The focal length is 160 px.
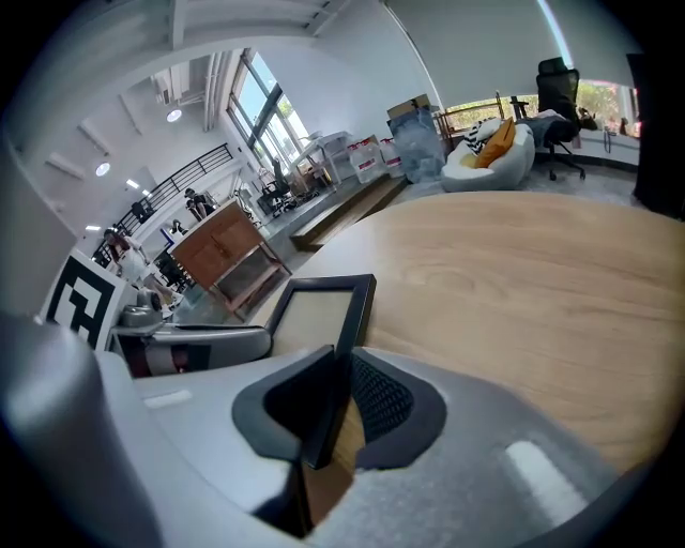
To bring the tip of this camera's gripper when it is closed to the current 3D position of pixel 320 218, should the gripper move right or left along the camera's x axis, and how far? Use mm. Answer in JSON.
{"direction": "left", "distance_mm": 217}

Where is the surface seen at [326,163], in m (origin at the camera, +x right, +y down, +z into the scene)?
(-0.288, -1.845, 2.562)

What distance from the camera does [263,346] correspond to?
13.4 centimetres

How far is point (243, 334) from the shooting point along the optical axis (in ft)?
0.41

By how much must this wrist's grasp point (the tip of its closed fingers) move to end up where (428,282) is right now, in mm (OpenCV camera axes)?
(91, -39, 40)

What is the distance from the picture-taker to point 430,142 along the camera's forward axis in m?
1.27

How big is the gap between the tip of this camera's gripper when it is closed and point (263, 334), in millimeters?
77

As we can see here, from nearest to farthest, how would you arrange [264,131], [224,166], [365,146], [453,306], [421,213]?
[453,306]
[421,213]
[365,146]
[264,131]
[224,166]

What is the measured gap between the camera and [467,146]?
1105mm

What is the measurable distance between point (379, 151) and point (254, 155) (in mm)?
4840

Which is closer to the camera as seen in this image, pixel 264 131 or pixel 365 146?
pixel 365 146

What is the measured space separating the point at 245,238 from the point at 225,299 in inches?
23.63

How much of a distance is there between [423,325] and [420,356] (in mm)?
26

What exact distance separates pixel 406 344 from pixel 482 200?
246mm

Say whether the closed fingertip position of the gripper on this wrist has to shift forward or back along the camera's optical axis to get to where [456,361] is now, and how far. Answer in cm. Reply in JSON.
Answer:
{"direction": "back", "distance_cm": 1.9}

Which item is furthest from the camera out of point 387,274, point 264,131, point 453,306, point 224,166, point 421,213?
point 224,166

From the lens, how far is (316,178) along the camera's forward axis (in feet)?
10.08

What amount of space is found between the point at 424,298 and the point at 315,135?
2883 mm

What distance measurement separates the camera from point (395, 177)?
1.92 meters

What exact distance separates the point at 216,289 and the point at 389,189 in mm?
1943

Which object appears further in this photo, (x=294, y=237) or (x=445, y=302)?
(x=294, y=237)

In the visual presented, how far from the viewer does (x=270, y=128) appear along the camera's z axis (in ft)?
10.86

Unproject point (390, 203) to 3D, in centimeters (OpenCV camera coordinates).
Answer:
(48.1, -65.2, 155.8)

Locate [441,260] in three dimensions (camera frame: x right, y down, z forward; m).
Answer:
(0.106, -0.007, 0.158)

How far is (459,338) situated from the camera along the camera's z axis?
97mm

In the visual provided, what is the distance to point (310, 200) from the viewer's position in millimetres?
2480

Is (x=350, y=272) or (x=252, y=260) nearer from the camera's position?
(x=350, y=272)
